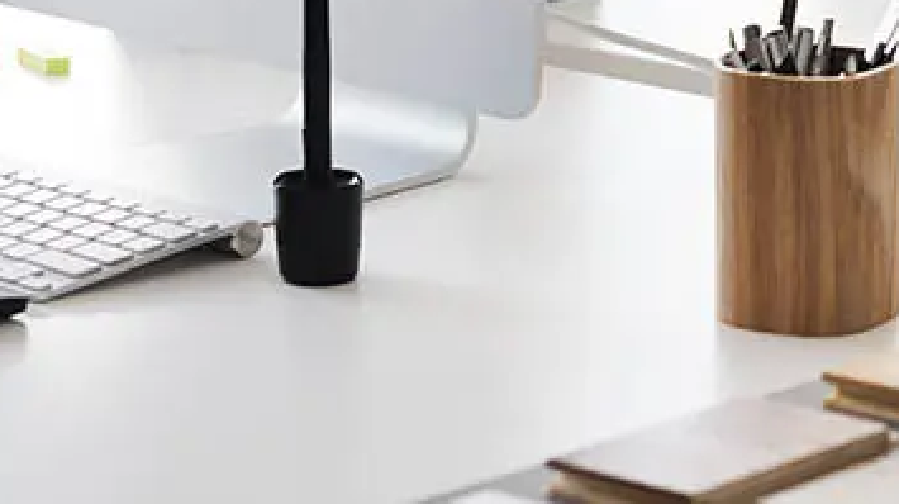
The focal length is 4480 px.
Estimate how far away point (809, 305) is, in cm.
196.0
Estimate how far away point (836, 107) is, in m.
1.952
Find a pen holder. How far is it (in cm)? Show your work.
Pixel: (809, 201)
Edge pixels: (806, 335), (809, 77)
Size in the image = √((809 − 806)² + (335 − 77)²) = 258 px
True size ≈ 11.3 cm
Distance from the camera = focal length × true size / size in the image = 4480 × 11.3 / 258 = 196.2 cm
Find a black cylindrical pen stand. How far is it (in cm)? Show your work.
Pixel: (317, 226)
Edge pixels: (317, 183), (320, 287)
Size in the image = √((320 − 317)² + (287 − 183)²) = 104 px
True size ≈ 4.7 cm
Distance from the camera = focal length × true size / size in the image = 4480 × 4.7 / 104 = 202.5 cm
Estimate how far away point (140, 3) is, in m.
2.249
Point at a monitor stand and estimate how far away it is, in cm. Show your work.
Pixel: (274, 148)
Edge pixels: (115, 181), (474, 127)
Size in the image = √((474 − 115)² + (181 − 127)²) = 363 px
True size ≈ 18.1 cm
Distance from the camera = focal length × true size / size in the image = 4480 × 18.1 / 363 = 223.4 cm
